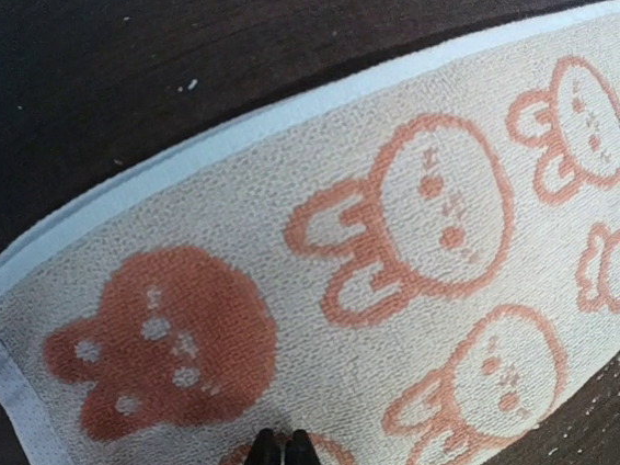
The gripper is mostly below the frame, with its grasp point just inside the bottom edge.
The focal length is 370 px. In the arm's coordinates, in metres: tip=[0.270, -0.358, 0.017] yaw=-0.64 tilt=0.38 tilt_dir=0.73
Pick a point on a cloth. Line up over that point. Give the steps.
Cloth: at (372, 264)
Spot straight below the gripper: (282, 445)
Gap right in the image ≈ 0.022 m
Gap up in the image ≈ 0.050 m
Image right, in the arm's axes = (cos(yaw), sin(yaw)) = (cos(-0.64), sin(-0.64)) = (0.802, -0.597)
Image up, in the arm's axes = (-sin(yaw), cos(yaw)) = (0.597, 0.802)
Move = gap right × image right + gap up × image up = 0.022 × (0.802, -0.597) + 0.050 × (0.597, 0.802) = (0.047, 0.027) m
Goal = tip + move = (0.270, -0.358) + (0.047, 0.027) = (0.317, -0.331) m
Distance to move = √(0.047² + 0.027²) = 0.054 m
Already lined up (within 0.02 m)? 0.054 ≥ 0.02, so no
